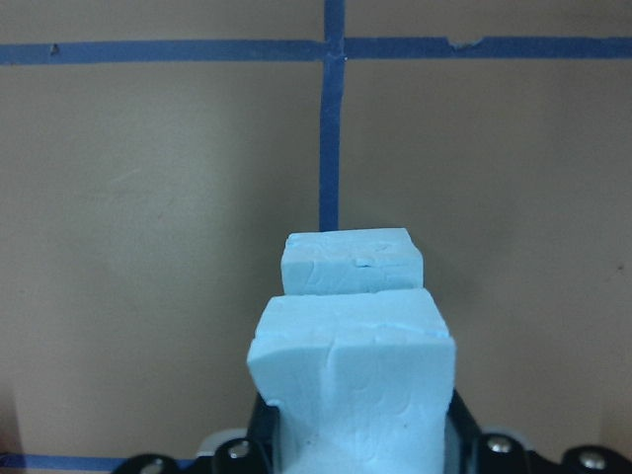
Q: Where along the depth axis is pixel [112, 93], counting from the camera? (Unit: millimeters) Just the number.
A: 231
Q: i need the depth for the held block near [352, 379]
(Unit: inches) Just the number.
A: 5.2
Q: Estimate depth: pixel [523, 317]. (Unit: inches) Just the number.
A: 9.8
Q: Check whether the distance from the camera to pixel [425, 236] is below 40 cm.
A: yes
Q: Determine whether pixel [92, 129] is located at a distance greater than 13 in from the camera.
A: no
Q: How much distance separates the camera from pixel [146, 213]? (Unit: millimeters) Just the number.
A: 244
